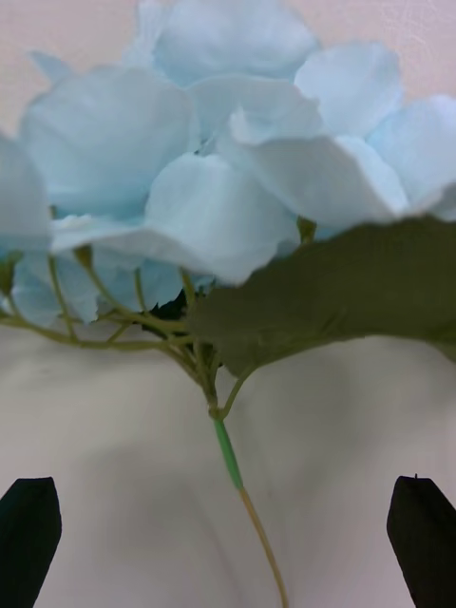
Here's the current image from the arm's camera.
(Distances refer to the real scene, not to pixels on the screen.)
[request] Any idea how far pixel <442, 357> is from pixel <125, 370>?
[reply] 15.8 cm.
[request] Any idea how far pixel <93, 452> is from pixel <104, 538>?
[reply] 4.1 cm.
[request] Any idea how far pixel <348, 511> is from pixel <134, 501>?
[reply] 11.0 cm.
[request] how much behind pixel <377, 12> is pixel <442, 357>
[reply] 3.9 cm.
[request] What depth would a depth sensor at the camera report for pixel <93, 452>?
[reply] 15.1 cm.
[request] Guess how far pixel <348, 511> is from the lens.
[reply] 19.2 cm.
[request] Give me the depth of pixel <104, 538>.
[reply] 15.8 cm.
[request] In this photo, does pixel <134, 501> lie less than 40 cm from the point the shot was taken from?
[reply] Yes.
